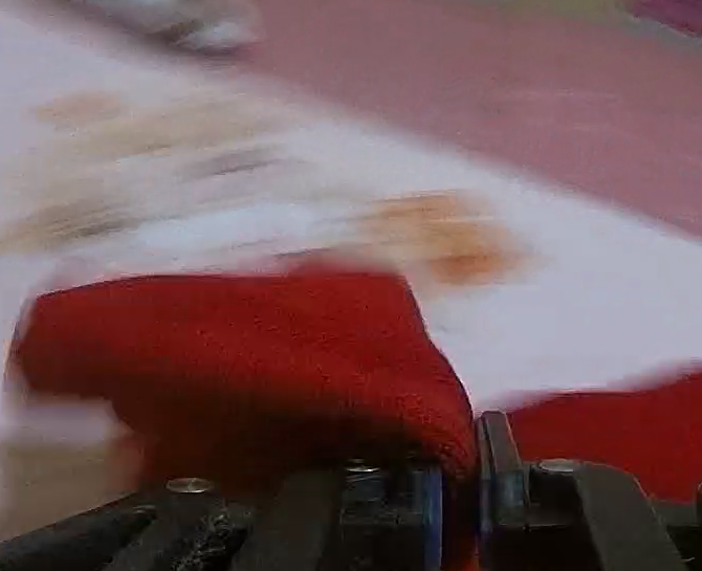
How far is it from the surface at 95,546 over to the surface at 582,8? Reply in plain English. About 98.1 inches, straight-line.
Please report the distance between the lens and the surface at 582,8. Reply in plain English. 90.2 inches from the camera.
Work out which of the surface at 95,546 and the surface at 143,185 is closer to the camera. Reply in plain English. The surface at 95,546 is nearer the lens.
Is the surface at 610,179 more than 50 inches from where the picture was taken? (yes/no) no
